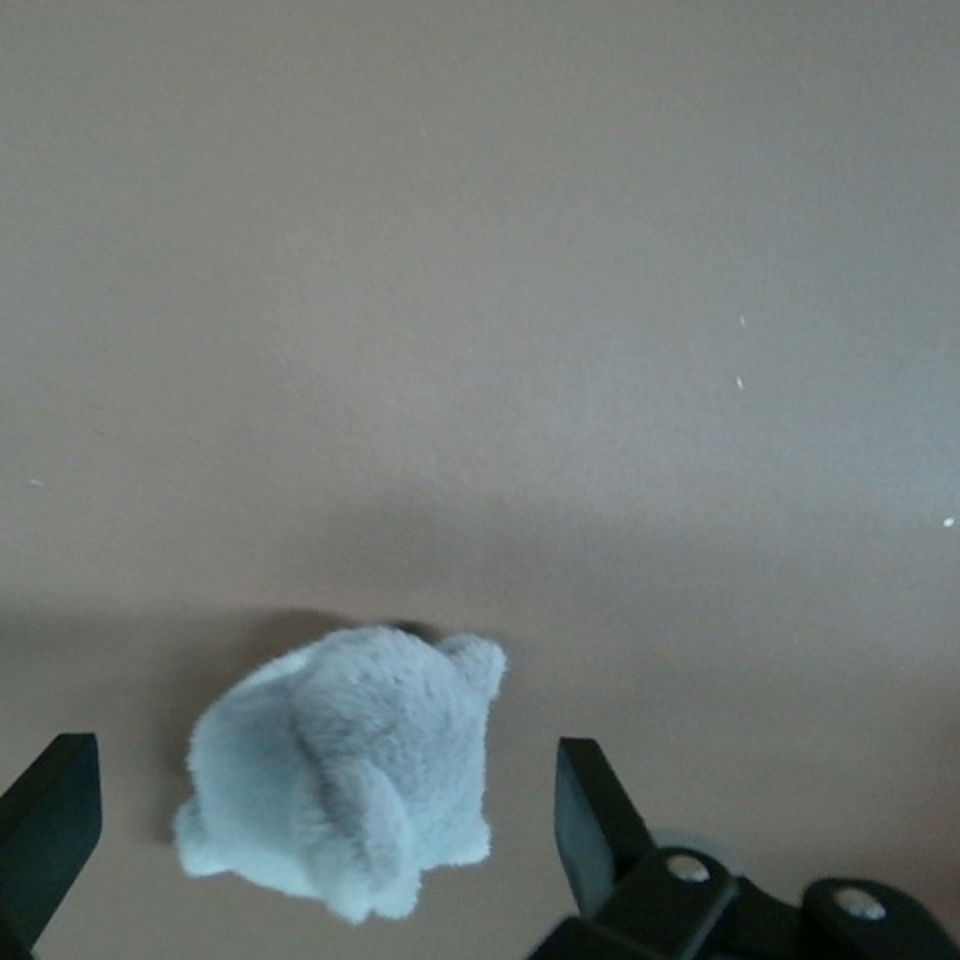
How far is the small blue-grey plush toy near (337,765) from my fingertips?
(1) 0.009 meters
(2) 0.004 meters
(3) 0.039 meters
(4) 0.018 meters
(3)
